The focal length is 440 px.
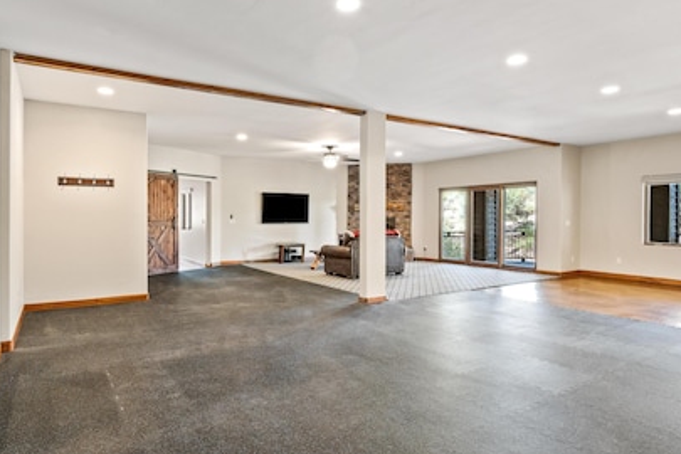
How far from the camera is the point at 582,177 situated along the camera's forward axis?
9.63 metres

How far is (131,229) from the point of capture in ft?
19.3

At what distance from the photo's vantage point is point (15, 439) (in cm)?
228

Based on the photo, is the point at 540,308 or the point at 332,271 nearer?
the point at 540,308

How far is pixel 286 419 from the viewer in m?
2.65

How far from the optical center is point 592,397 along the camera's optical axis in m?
3.16

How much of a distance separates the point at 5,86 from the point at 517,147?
9196 millimetres

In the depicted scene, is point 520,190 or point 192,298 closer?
point 192,298

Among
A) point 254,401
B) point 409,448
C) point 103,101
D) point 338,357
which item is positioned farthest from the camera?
point 103,101

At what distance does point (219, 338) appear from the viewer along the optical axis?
4.30m

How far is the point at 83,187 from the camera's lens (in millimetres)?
5462

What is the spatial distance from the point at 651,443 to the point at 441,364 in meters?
1.49

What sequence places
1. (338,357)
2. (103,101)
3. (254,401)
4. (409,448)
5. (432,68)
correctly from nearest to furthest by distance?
(409,448)
(254,401)
(338,357)
(432,68)
(103,101)

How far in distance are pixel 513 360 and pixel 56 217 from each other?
5433 mm

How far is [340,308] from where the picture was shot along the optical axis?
5.81 meters

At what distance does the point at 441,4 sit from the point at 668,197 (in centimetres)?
753

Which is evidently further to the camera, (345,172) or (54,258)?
(345,172)

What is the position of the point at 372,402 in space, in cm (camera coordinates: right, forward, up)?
(19, 295, -117)

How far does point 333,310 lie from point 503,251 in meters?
6.23

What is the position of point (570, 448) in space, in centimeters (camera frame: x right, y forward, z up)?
(123, 248, -119)

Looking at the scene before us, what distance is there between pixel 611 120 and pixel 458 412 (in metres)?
6.06

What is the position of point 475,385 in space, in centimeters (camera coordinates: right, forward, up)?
(97, 332, -116)

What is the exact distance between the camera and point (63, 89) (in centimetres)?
480
